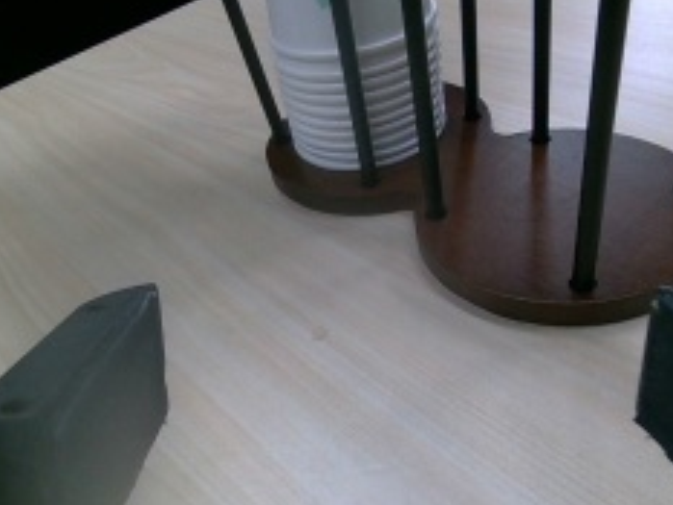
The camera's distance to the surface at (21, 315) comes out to 264 mm.
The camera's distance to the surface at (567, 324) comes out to 198 mm.
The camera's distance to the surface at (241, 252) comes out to 267 mm.
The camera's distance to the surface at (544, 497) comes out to 158 mm.
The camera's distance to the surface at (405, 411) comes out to 188 mm.
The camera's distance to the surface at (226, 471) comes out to 184 mm.
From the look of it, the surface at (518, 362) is 193 mm from the camera.
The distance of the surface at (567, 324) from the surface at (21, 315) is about 217 mm.
